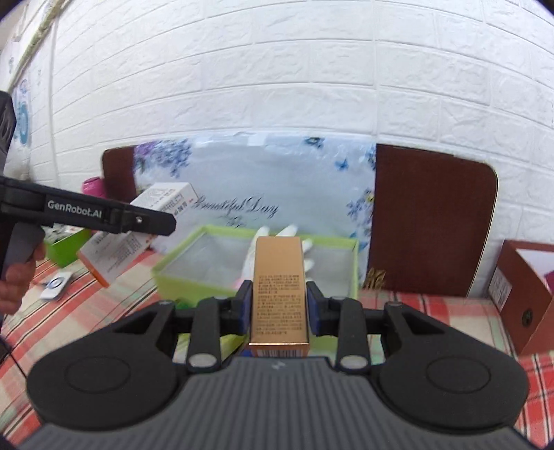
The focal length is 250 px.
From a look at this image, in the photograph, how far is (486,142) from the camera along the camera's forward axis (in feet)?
0.96

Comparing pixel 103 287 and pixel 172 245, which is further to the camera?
pixel 172 245

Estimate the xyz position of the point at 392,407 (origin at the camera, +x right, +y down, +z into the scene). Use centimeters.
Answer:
(2.4, 3.8, 3.9)

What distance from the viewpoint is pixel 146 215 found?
0.16m

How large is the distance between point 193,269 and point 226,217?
0.371ft

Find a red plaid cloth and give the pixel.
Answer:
(433, 312)

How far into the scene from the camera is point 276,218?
43.5 cm

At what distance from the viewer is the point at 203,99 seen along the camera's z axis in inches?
16.64

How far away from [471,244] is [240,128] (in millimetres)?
443

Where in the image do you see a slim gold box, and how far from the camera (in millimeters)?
(279,291), 128 millimeters

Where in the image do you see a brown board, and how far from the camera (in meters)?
(429, 222), 0.352 meters

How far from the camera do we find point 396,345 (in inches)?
2.53

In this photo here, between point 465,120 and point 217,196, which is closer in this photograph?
point 465,120

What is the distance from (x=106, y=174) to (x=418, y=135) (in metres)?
0.70

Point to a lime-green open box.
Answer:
[225,261]

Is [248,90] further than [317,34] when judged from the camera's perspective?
Yes

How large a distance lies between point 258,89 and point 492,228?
1.546 feet

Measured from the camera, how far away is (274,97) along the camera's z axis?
1.260 feet

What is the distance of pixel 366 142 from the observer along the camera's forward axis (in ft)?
1.15

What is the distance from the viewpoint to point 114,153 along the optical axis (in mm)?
527

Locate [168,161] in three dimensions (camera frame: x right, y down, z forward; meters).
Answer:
(-0.215, -0.123, 0.465)
